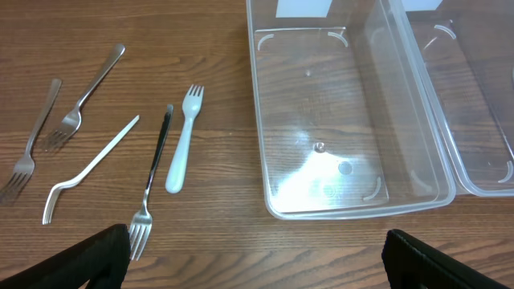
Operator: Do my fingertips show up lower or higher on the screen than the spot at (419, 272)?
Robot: Higher.
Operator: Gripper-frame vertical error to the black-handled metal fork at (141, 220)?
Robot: 148 millimetres down.
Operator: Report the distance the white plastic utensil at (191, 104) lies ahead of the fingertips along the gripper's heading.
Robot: 279 millimetres.
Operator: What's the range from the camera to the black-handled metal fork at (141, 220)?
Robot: 315 millimetres.
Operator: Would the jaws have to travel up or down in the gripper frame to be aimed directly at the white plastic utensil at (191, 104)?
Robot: Down.
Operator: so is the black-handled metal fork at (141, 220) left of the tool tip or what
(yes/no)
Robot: Yes.
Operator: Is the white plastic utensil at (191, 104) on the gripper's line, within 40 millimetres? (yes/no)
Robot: No.
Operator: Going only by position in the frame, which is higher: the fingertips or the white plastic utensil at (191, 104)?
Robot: The white plastic utensil at (191, 104).
